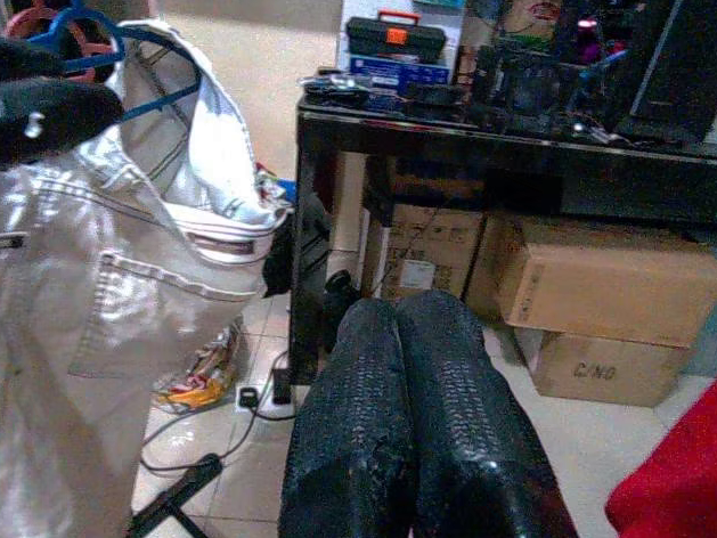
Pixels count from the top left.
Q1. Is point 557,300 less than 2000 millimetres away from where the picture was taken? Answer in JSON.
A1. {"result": true}

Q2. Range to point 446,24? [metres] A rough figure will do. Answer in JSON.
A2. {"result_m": 1.21}

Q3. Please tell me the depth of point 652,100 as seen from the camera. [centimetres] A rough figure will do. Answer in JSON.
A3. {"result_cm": 85}

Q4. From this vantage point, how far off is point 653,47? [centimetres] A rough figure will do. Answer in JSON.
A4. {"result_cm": 82}

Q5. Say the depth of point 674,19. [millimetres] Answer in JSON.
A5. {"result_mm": 797}

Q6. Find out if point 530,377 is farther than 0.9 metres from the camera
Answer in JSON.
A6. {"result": true}

